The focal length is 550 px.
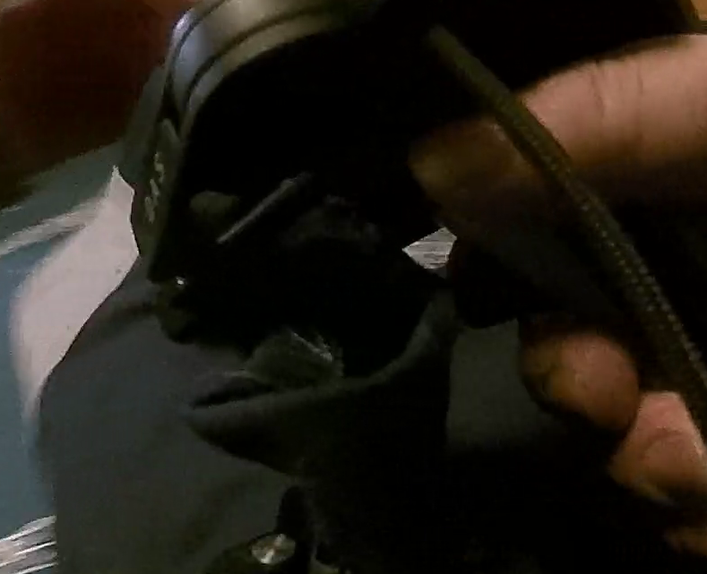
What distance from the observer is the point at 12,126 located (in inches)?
45.41

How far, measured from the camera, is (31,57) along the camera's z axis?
1117 millimetres

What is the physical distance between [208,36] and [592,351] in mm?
76

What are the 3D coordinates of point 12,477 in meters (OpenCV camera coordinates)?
(-0.220, 0.119, 0.290)

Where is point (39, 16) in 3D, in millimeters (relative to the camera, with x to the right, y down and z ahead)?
(-780, -679, 1091)

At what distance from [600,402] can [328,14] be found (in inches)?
2.76

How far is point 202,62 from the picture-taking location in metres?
0.077

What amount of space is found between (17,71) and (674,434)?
58.44 inches

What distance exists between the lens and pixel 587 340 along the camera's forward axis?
80mm

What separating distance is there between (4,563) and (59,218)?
0.595 meters

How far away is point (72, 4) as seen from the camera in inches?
43.92

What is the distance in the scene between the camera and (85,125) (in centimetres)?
123.4

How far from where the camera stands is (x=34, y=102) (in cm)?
115.4

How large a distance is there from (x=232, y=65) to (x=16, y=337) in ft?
1.562

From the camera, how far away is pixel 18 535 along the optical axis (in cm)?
24.8

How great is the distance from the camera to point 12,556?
0.235m

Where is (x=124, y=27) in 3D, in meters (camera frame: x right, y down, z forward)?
(-0.579, -0.659, 1.197)
